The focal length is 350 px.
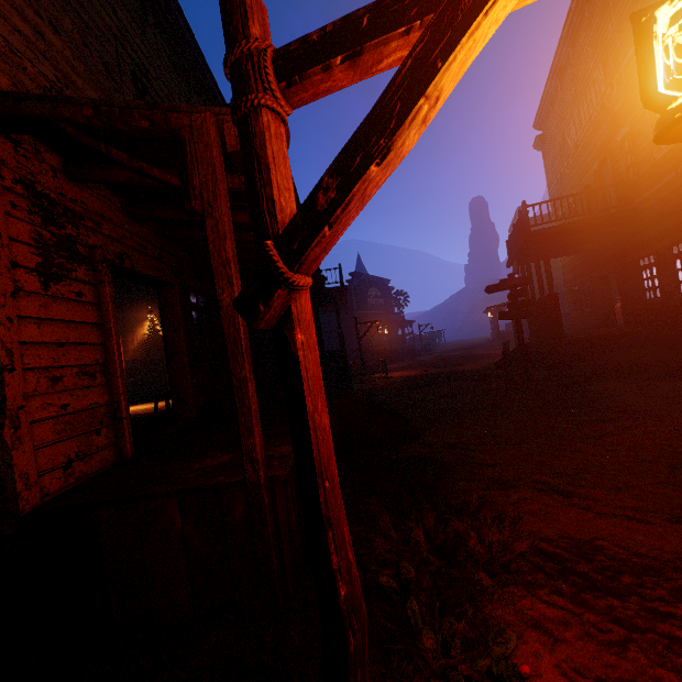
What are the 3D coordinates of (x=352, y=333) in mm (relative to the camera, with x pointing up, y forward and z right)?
(709, 33832, 1117)

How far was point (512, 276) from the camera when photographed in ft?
35.7

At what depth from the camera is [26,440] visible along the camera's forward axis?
8.98 ft

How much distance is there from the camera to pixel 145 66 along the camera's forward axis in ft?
19.0

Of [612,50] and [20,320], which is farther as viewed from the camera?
[612,50]

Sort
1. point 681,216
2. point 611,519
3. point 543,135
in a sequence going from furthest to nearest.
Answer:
point 543,135 > point 681,216 > point 611,519

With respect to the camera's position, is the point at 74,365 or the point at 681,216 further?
the point at 681,216

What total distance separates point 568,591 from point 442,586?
0.92m

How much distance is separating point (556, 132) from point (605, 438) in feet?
60.8

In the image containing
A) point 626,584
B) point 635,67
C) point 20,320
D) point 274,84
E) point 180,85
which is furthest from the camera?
point 635,67

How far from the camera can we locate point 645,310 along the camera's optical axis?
1157 centimetres

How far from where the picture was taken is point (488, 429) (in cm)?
643

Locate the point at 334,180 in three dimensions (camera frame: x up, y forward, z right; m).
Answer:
(0.54, 1.18, -0.02)

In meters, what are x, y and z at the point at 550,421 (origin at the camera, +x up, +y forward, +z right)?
(-1.45, 6.33, 3.78)

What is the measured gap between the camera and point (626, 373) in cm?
951

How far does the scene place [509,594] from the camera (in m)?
2.01

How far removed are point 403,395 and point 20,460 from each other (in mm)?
10160

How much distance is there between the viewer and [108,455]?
143 inches

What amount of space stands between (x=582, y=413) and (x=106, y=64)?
9373 millimetres

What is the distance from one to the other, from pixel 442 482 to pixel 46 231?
16.6 feet

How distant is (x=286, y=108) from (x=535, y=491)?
428 cm

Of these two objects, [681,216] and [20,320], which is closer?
[20,320]

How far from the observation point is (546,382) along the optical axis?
10146 millimetres
